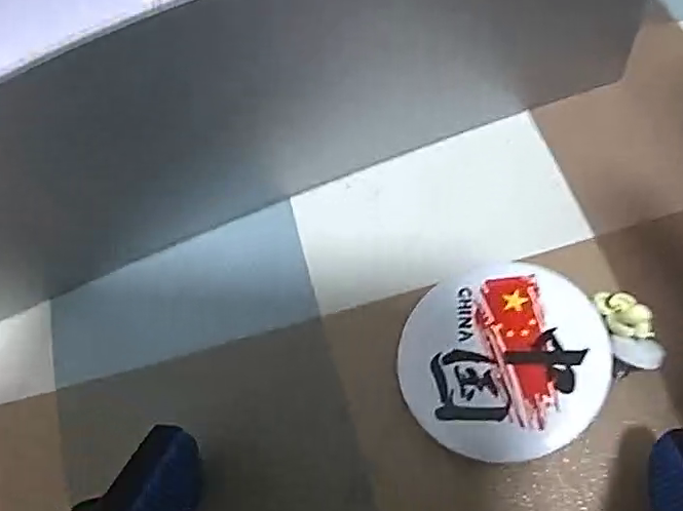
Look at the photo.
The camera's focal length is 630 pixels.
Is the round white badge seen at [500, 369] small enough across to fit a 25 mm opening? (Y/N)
N.
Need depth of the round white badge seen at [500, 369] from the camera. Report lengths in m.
0.121
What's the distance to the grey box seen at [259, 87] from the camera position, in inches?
4.4
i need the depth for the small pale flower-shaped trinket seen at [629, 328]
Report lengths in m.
0.123
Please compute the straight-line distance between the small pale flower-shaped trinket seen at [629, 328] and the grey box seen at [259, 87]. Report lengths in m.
0.086
